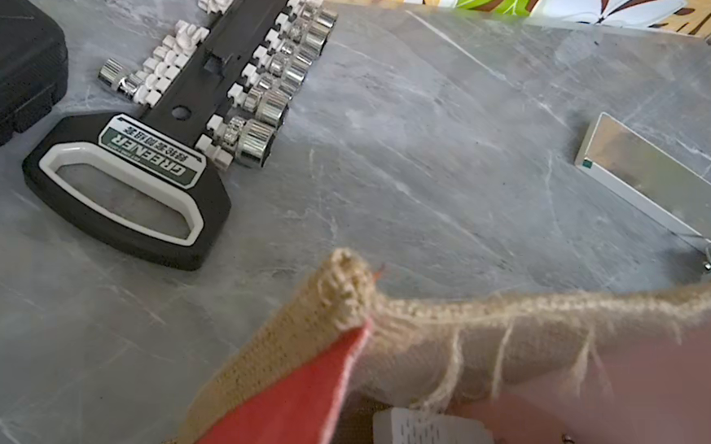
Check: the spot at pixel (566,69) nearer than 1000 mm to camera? yep
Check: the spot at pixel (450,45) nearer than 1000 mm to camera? yep
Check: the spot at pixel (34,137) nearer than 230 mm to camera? nope
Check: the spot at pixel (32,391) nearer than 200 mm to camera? nope
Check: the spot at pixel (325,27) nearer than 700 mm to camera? yep
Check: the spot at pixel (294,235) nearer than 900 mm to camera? yep
